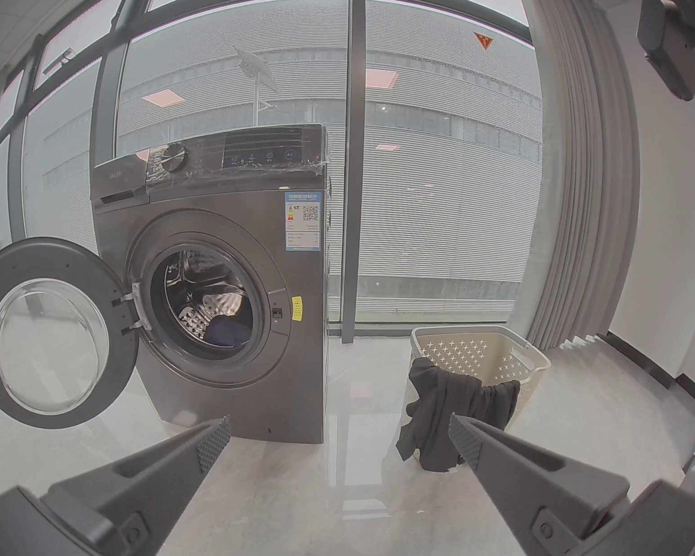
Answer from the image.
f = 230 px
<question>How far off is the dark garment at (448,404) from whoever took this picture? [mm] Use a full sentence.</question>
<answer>Measured from the camera, the dark garment at (448,404) is 432 millimetres away.</answer>
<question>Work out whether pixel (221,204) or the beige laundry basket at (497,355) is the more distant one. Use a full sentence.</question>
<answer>Comparing how far pixel (221,204) and the beige laundry basket at (497,355) are from the camera, the farther is the beige laundry basket at (497,355).</answer>
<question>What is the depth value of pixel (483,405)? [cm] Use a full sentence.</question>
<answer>From the viewpoint of this photo, pixel (483,405) is 44.7 centimetres away.</answer>
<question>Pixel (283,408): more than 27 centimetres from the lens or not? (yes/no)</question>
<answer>yes</answer>
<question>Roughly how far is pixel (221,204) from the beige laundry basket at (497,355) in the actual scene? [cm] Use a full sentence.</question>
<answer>The distance of pixel (221,204) from the beige laundry basket at (497,355) is about 92.4 centimetres.</answer>
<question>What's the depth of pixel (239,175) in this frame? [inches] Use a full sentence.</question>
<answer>The camera is separated from pixel (239,175) by 15.4 inches.</answer>
